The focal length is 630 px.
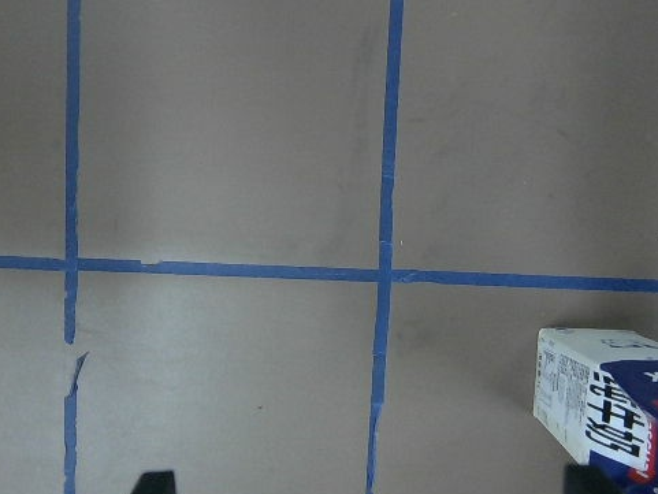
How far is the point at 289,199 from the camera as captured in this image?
0.489 metres

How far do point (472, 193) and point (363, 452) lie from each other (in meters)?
0.223

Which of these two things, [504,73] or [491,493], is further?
[491,493]

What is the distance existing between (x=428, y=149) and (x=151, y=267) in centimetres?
23.4

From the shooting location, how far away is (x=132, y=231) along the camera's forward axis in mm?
492

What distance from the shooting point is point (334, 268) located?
0.494 m

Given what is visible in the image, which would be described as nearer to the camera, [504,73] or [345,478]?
[504,73]

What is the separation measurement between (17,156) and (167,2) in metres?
0.166

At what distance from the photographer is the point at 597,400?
0.391 m

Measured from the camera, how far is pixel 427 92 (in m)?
0.480

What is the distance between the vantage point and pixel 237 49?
0.478 m

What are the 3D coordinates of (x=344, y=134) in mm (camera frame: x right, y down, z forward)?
(11, -86, 484)

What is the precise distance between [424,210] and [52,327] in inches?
12.12

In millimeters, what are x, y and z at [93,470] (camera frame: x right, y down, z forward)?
(-191, 181, 510)

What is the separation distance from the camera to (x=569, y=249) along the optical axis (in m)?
0.491

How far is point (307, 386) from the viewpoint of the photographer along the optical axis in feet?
1.649

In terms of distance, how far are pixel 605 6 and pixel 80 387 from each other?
1.644 feet

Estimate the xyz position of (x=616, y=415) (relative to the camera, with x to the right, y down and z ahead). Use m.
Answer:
(0.170, 0.099, 0.374)

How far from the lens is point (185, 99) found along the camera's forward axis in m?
0.482

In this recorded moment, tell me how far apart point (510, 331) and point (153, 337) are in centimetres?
28.2
